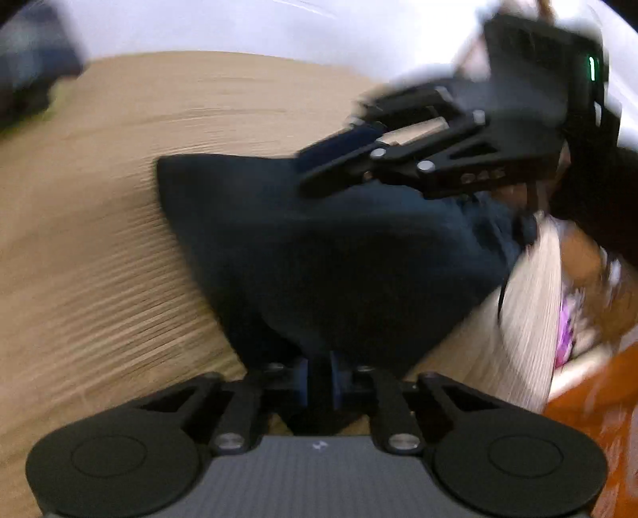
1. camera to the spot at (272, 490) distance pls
4.5 cm
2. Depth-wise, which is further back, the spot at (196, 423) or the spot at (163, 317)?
the spot at (163, 317)
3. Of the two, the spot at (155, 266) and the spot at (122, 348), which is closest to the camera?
the spot at (122, 348)
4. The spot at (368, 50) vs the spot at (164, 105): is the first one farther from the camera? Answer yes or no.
yes
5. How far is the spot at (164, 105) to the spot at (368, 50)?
76.1 cm
